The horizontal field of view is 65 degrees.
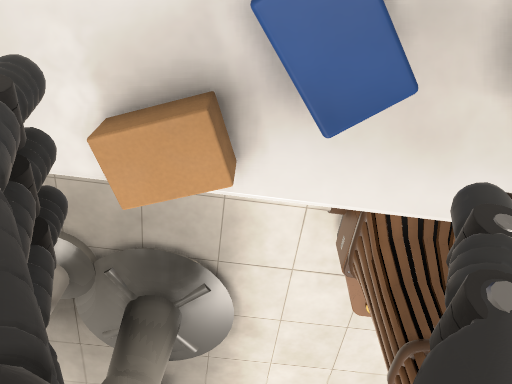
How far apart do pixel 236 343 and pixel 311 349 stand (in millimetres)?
372

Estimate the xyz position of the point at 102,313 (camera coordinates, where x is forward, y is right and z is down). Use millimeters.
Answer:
(1825, -694, 549)

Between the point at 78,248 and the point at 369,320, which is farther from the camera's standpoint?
the point at 369,320

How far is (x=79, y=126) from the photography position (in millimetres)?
463

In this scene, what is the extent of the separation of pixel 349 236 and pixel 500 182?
2.932 feet

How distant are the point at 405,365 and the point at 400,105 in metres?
0.734

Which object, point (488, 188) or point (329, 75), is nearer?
point (488, 188)

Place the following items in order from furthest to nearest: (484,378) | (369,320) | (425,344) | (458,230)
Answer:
(369,320) > (425,344) > (458,230) > (484,378)

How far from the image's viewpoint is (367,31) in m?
0.281

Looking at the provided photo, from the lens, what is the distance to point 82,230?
164.7 centimetres

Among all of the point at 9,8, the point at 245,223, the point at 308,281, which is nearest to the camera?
the point at 9,8

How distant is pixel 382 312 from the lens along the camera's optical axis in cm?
110.5

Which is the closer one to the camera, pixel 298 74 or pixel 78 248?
pixel 298 74

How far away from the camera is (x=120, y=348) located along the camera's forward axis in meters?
1.556

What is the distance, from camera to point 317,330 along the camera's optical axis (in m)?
1.923

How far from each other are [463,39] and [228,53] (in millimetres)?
237

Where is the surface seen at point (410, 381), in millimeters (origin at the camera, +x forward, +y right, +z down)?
(910, 348, 427)

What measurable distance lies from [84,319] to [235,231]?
870 millimetres

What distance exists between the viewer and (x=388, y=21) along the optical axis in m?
0.278

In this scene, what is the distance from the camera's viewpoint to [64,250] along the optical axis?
162.9 cm

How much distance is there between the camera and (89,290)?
1767mm

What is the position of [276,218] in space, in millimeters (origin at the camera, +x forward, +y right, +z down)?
(1593, 81, 105)

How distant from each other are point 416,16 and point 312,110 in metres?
0.177
